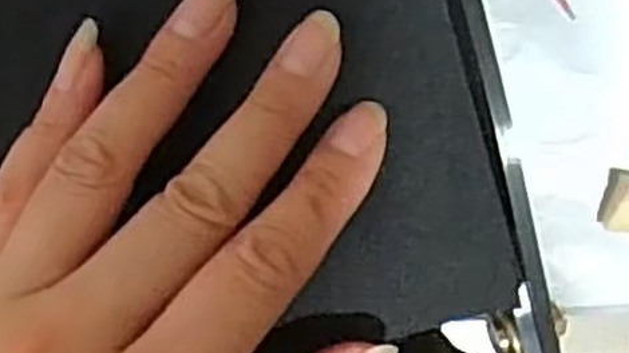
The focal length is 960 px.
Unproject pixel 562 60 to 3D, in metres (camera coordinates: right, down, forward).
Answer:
(0.144, -0.067, 0.554)

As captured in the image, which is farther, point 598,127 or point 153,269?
point 598,127

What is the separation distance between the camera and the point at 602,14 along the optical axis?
21.72 inches

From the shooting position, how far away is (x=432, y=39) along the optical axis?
22.8 cm

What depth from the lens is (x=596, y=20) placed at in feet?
1.812

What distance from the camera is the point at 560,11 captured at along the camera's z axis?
21.61 inches

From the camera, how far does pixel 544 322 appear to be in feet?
0.776

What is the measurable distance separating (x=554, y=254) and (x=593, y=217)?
3.1cm

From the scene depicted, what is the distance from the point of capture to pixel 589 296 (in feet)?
1.855

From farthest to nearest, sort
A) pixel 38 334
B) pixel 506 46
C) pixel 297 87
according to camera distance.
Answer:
pixel 506 46 → pixel 297 87 → pixel 38 334

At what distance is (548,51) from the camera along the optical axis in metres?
0.553

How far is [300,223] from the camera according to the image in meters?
0.206

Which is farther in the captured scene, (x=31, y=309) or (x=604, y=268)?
(x=604, y=268)

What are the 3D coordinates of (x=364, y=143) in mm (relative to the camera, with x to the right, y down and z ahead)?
(11, -7, 218)

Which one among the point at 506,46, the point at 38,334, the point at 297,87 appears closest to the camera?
the point at 38,334

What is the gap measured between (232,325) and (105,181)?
41 millimetres

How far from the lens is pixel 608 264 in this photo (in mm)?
561

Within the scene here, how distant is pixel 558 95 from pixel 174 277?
40.1 cm

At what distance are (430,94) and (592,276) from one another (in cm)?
36.9

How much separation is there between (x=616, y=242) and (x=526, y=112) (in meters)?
0.092

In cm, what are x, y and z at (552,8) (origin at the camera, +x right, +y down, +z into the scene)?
(13.6, -9.6, 54.8)

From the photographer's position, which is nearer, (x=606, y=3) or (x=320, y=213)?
(x=320, y=213)
